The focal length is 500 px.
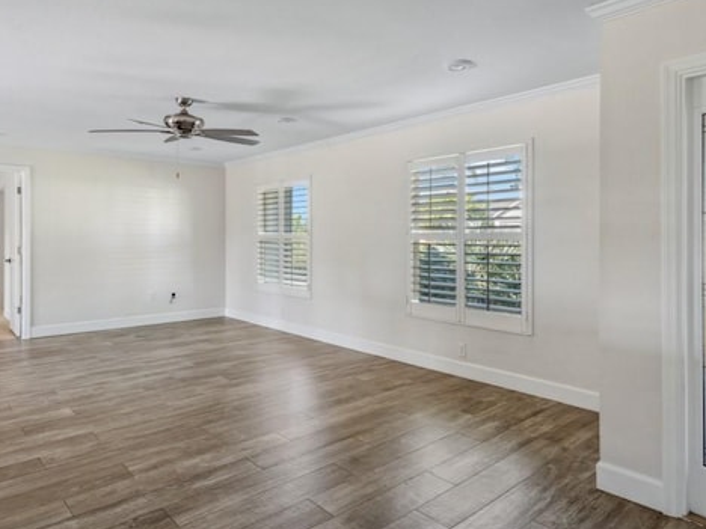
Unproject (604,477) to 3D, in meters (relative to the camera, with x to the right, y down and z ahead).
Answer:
(1.33, 1.12, 2.71)

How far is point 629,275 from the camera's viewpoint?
257cm

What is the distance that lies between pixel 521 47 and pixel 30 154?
626 centimetres

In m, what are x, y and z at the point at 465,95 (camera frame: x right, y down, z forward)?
(0.97, -1.46, 4.21)

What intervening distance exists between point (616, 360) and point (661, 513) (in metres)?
0.73

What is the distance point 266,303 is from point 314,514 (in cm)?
513

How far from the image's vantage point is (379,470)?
2.94 meters

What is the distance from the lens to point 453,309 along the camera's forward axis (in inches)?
190

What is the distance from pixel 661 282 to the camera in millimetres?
2447

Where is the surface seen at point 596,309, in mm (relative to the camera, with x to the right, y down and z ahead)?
(1876, 340, 3864)

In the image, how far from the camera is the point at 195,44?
3.01 metres

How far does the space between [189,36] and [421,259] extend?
10.0 feet

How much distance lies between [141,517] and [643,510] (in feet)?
8.07

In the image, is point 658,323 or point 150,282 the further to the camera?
point 150,282

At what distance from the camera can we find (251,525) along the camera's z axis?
7.92 feet

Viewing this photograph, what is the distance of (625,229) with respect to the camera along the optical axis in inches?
101

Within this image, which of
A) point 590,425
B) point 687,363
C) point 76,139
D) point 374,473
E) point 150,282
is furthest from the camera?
point 150,282

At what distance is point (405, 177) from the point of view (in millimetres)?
5206

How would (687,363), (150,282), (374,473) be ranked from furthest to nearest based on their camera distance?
1. (150,282)
2. (374,473)
3. (687,363)

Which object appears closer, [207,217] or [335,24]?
[335,24]

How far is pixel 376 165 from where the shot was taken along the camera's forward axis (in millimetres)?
5529

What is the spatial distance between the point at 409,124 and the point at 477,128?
2.74ft

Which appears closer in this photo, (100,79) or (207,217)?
(100,79)
